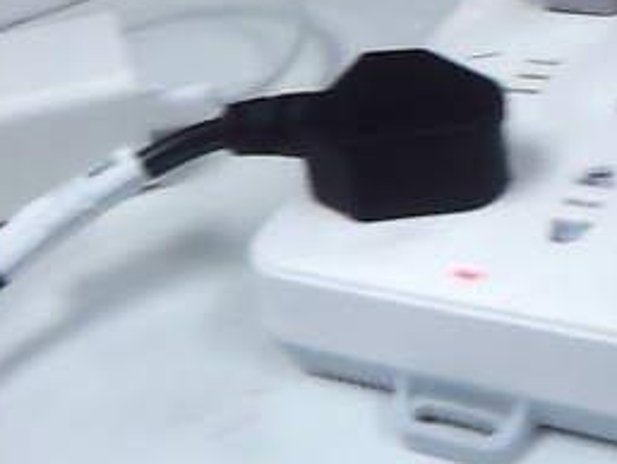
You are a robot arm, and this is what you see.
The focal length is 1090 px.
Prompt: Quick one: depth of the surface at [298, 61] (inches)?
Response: The surface at [298, 61] sits about 12.2 in away.

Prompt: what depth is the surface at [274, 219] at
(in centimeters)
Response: Maybe 20.1 cm.

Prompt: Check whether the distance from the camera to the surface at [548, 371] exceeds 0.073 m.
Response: Yes.

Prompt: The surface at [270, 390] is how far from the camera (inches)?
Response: 8.1 in from the camera.

